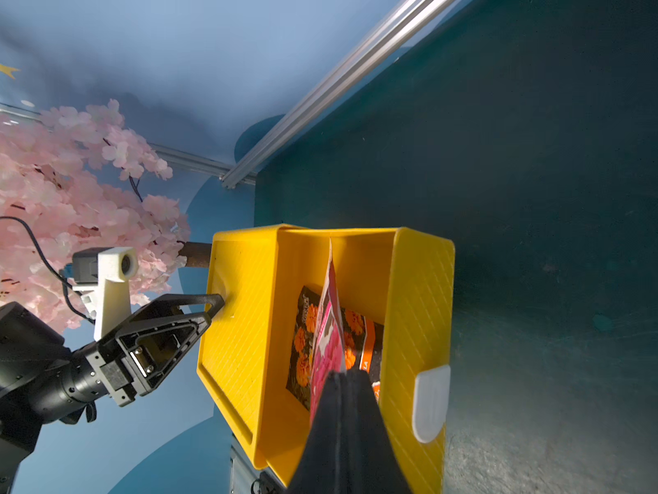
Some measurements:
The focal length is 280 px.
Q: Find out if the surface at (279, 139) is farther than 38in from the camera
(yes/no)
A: No.
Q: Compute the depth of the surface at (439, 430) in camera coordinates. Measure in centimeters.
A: Around 16.2cm.
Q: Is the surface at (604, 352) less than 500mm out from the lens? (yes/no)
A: Yes.
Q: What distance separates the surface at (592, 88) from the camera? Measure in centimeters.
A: Around 24.8cm.
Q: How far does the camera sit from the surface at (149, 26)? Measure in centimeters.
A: Around 42.7cm.
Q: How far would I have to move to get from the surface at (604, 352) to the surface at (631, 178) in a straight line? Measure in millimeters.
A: Around 138mm.
